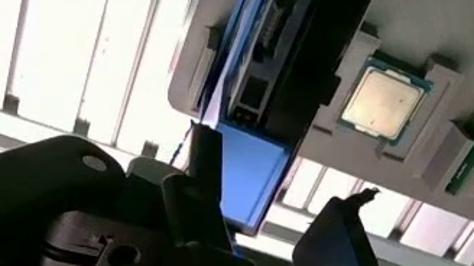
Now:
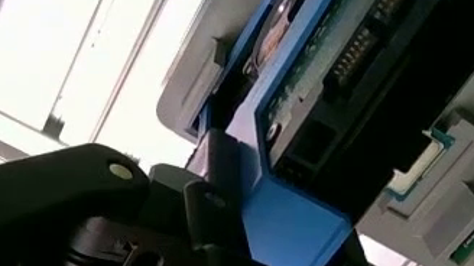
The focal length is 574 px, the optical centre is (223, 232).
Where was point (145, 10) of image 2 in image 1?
[143, 14]
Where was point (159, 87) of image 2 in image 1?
[167, 77]
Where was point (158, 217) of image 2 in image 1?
moved
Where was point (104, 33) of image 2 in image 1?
[112, 40]
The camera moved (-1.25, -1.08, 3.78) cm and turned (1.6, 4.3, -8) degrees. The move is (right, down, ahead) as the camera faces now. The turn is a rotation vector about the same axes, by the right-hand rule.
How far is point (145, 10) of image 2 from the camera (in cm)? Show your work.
Match in image 1: (143, 14)
Lens distortion: small
Corrected for the turn = (143, 14) rotated by (-1.6, -4.3, 8) degrees = (130, 18)
Parallax in x = 130 - 145 = -15 px
Pixels from centre = 130 - 223 = -93 px
Depth = (focal length × move right - pixels from centre × move ahead) / parallax = (574 × (-1.25) - (-93) × 3.78) / (-15) = (-717.5 - (-351.54)) / (-15) = -365.96 / (-15) = 24.4 cm
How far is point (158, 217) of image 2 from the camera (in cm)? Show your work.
Match in image 1: it moved, so can't triangulate
Depth by eye ≈ 11.4 cm
